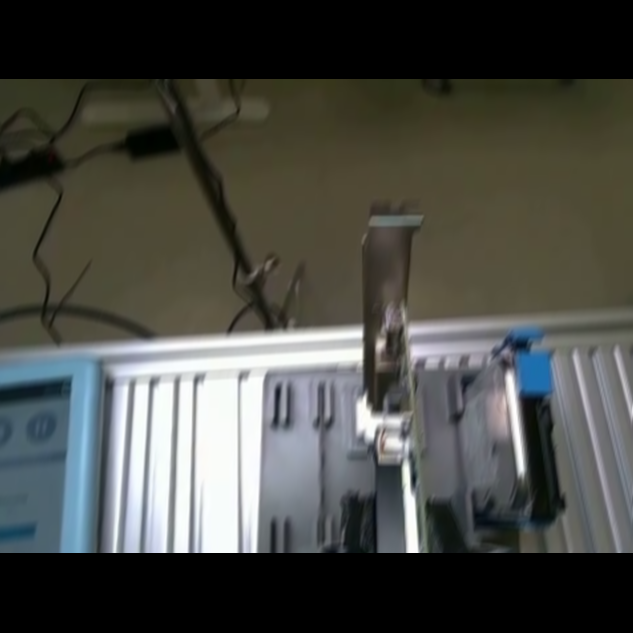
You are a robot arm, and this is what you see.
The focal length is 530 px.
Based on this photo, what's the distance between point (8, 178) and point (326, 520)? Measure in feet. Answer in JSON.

{"result_ft": 5.2}

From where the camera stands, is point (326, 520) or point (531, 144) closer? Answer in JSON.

{"result": "point (326, 520)"}

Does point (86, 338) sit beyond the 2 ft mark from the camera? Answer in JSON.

{"result": true}

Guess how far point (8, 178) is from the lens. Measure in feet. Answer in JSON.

{"result_ft": 5.2}

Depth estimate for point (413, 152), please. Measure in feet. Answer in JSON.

{"result_ft": 5.1}

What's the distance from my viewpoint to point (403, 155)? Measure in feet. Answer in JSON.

{"result_ft": 5.1}

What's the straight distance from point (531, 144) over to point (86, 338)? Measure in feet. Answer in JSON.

{"result_ft": 4.6}

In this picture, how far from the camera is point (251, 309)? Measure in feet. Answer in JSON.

{"result_ft": 4.6}

